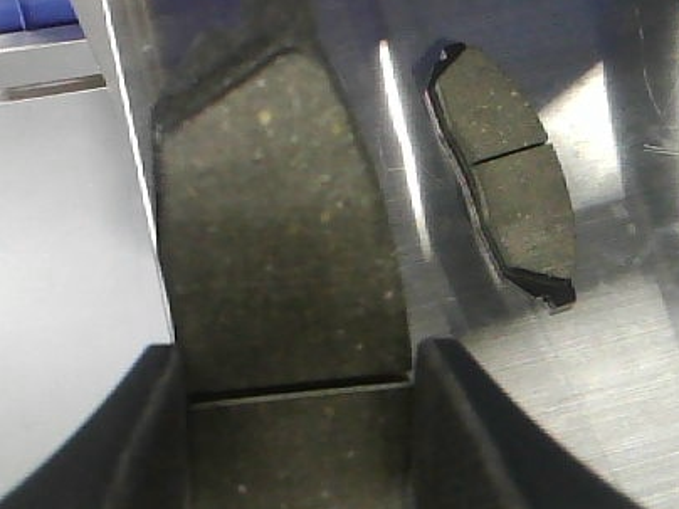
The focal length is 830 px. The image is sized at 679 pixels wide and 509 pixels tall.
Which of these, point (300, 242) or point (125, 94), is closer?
point (300, 242)

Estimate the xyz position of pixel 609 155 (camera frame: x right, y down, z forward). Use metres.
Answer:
(0.108, -0.040, 0.339)

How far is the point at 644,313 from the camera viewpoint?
320 mm

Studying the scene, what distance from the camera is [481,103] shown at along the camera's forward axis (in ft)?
1.124

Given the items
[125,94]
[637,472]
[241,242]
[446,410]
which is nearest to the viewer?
[446,410]

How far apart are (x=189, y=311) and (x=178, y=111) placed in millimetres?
31

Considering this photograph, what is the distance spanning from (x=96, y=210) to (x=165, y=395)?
3.736 ft

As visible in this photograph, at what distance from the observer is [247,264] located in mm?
129

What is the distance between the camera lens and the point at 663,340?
318mm

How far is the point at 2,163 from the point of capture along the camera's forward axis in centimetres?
119.8

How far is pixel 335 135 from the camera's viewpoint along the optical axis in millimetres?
126

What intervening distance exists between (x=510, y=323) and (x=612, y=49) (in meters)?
0.129

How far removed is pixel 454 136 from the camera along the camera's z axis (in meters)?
0.339

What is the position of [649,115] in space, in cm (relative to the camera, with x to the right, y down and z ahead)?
(12.7, -5.8, 34.5)

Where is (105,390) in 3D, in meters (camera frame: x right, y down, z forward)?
(-0.316, 0.182, 1.123)

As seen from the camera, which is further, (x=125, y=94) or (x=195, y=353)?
(x=125, y=94)

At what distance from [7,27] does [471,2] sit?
2.037ft

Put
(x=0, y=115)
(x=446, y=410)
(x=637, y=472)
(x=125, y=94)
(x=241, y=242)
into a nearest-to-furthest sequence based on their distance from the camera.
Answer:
(x=446, y=410) → (x=241, y=242) → (x=637, y=472) → (x=125, y=94) → (x=0, y=115)

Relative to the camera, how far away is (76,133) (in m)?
1.219

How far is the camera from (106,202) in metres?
1.192

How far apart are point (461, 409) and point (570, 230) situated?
240mm

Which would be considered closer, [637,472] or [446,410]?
[446,410]

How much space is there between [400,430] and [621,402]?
0.194 meters
